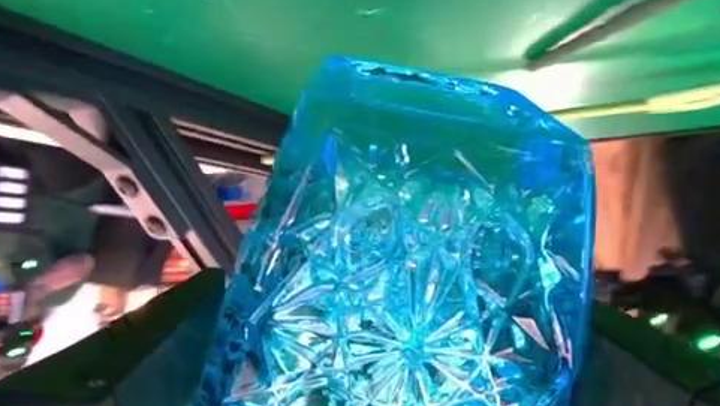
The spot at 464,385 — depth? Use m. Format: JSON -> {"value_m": 0.080}
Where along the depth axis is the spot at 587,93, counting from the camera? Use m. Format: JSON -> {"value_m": 0.232}
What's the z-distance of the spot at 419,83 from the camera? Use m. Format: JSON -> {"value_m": 0.095}
